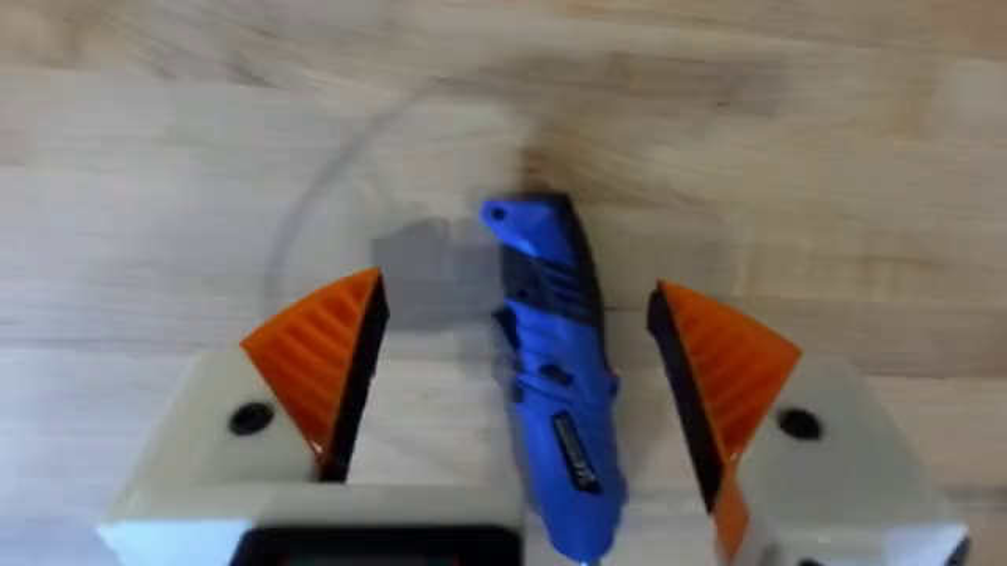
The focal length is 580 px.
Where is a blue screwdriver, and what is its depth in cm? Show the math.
Position in the image: (551, 316)
Edges: (511, 387), (610, 369)
Span in the image = √((610 − 511)² + (387 − 369)²) = 101 px
Actual span ≈ 5.0 cm
Depth = focal length × actual span ÷ span in the image = 580 × 5.0 ÷ 101 = 28.7 cm
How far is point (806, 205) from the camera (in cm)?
31.4
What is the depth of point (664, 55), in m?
0.29
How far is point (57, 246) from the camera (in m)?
0.28
